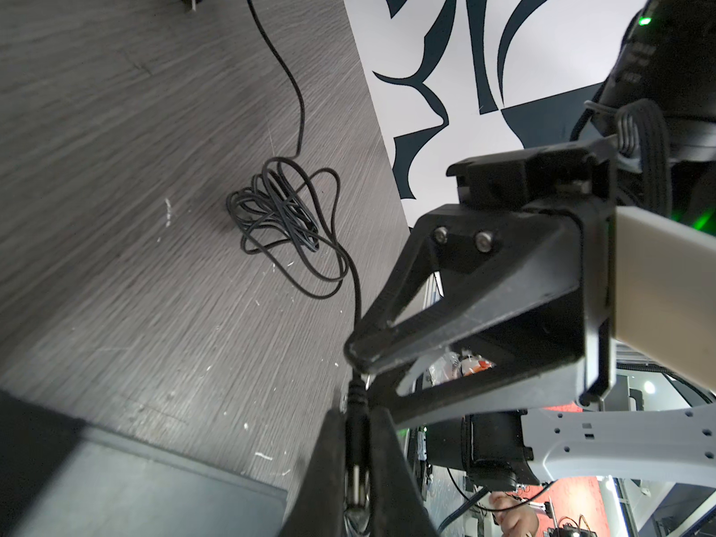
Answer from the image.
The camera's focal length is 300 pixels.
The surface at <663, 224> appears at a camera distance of 0.095 m.
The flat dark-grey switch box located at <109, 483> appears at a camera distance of 0.088 m.
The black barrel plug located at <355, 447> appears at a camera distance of 0.080 m.
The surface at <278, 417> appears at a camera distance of 0.191 m.
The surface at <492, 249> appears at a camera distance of 0.112 m.
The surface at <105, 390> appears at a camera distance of 0.108 m.
